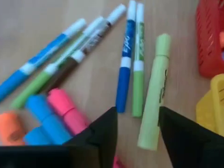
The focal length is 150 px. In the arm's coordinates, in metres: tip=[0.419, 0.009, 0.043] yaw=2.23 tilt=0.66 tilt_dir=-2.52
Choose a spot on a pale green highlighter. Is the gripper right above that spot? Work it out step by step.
Pale green highlighter: pixel (154, 97)
Spot straight below the gripper: (131, 119)
Error right in the picture ≈ 0.021 m
Error up in the picture ≈ 0.019 m
Picture right, in the arm's axes = (cos(yaw), sin(yaw)) = (cos(2.23), sin(2.23)) = (-0.612, 0.790)
Picture up, in the arm's axes = (-sin(yaw), cos(yaw)) = (-0.790, -0.612)
Move = error right · picture right + error up · picture up = 0.021 · (-0.612, 0.790) + 0.019 · (-0.790, -0.612) = (-0.028, 0.005) m
Target = tip + move = (0.419, 0.009) + (-0.028, 0.005) = (0.391, 0.014) m
Length of the move = √((-0.028)² + 0.005²) = 0.028 m
Lined up (within 0.02 m)? 0.028 ≥ 0.02, so no
